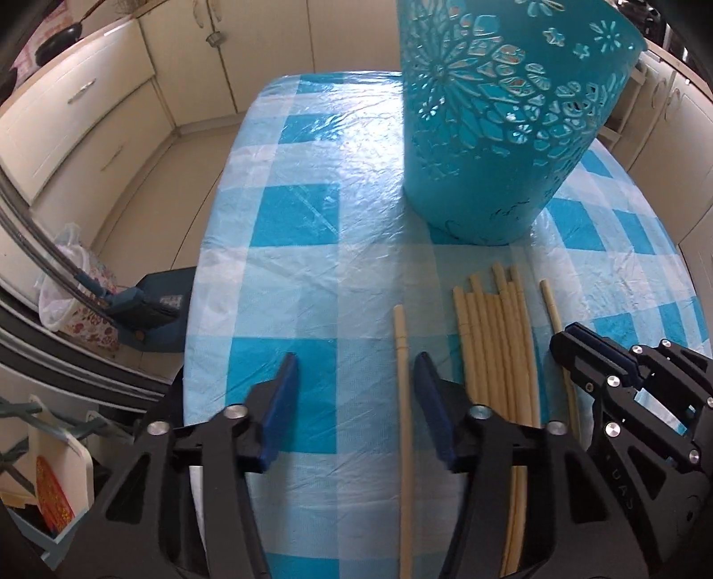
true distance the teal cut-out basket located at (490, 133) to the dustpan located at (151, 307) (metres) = 0.53
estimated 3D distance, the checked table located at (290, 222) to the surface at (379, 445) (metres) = 0.14
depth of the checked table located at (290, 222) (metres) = 0.17
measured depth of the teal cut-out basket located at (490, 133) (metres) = 0.09
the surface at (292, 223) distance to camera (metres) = 0.17
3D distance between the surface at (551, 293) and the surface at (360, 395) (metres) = 0.13
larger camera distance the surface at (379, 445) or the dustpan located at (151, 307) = dustpan located at (151, 307)
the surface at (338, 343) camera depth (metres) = 0.13
